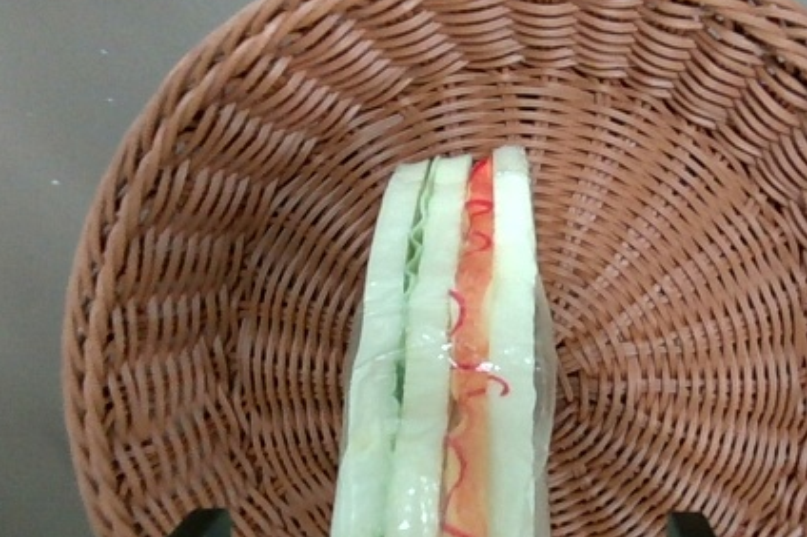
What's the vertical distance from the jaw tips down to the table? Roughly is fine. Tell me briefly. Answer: The drop is 5in.
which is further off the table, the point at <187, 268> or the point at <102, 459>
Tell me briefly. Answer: The point at <102, 459> is higher.
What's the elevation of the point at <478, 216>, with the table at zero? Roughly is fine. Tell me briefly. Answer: Its height is 2in.
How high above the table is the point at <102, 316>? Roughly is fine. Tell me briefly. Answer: Its height is 2in.
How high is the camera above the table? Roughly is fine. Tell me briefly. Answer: It's 11in up.
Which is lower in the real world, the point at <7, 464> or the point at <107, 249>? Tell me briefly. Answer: The point at <7, 464> is lower.
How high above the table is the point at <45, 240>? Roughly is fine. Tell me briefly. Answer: It's 0in up.
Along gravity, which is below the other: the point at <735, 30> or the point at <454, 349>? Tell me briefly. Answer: It's the point at <735, 30>.
